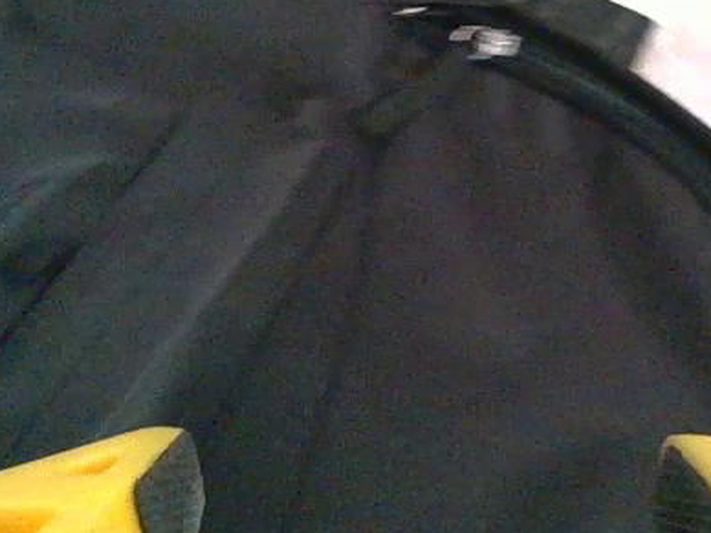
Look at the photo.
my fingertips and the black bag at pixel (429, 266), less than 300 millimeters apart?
yep
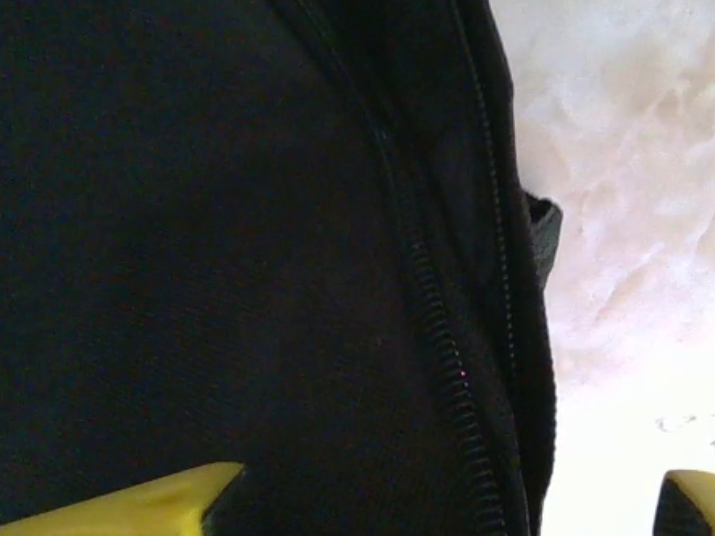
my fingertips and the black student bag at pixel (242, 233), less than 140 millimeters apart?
yep
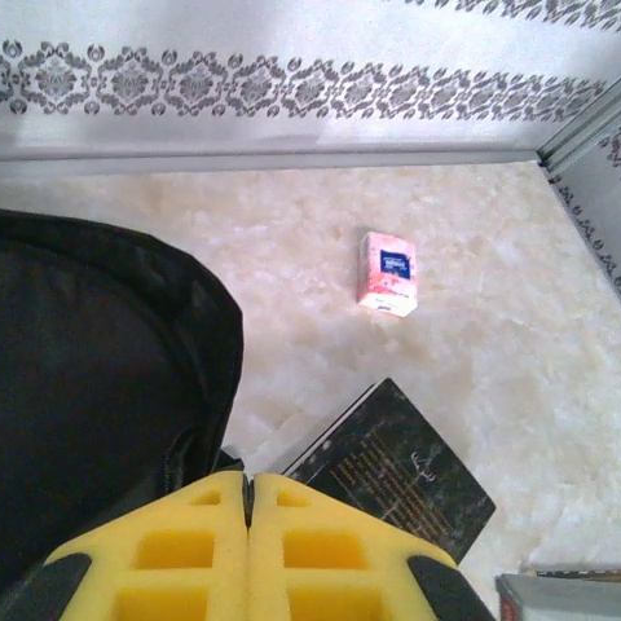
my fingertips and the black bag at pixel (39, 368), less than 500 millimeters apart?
yep
